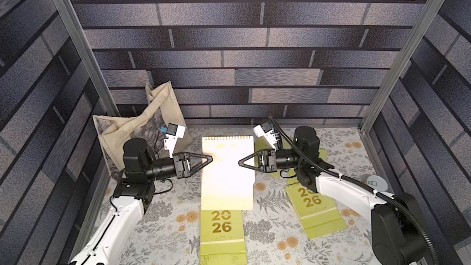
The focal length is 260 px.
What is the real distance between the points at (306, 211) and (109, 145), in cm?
73.1
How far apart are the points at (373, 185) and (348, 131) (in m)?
0.338
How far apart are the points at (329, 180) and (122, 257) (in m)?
0.705
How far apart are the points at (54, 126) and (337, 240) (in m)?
1.012
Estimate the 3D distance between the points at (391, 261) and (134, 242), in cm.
76.2
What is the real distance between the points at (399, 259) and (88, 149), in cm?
104.7
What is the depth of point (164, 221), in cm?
93.7
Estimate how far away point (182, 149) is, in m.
1.152
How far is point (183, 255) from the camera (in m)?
0.861
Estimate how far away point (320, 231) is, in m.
0.913
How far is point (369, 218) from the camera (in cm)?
52.5
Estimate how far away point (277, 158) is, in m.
0.722
